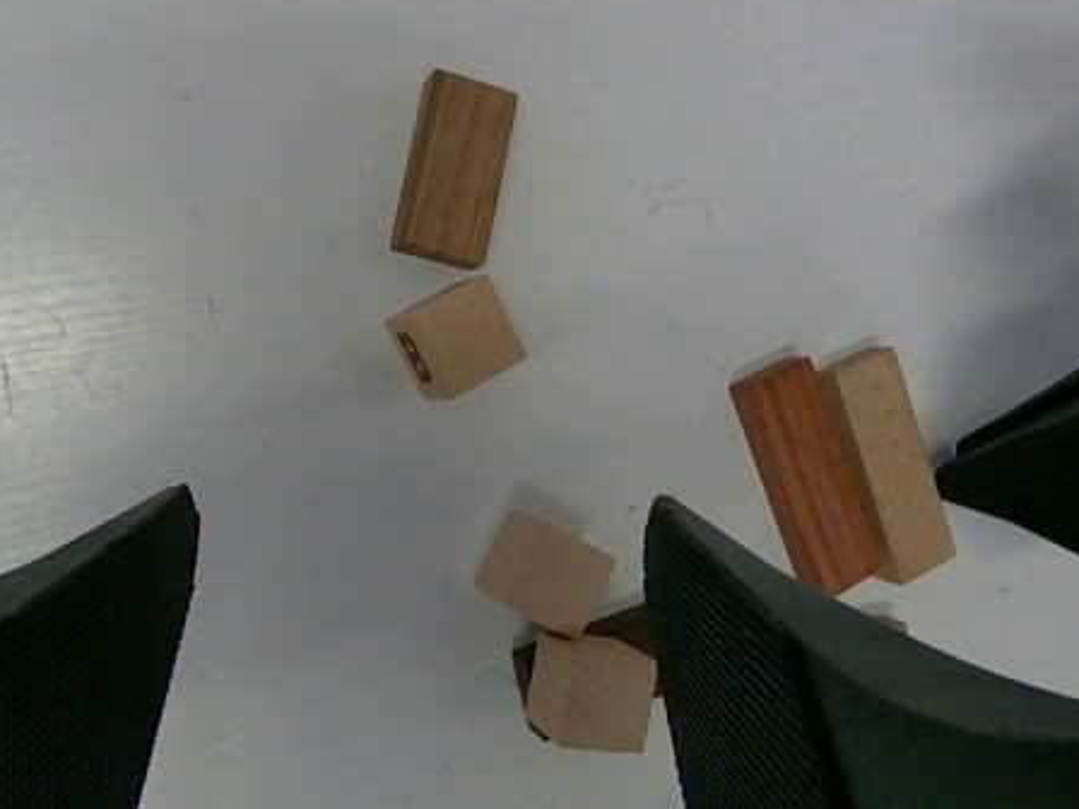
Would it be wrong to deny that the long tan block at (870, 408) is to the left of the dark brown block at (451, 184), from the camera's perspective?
No
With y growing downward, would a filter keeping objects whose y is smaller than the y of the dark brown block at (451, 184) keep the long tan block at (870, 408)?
No
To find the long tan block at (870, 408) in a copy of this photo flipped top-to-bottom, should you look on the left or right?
Right
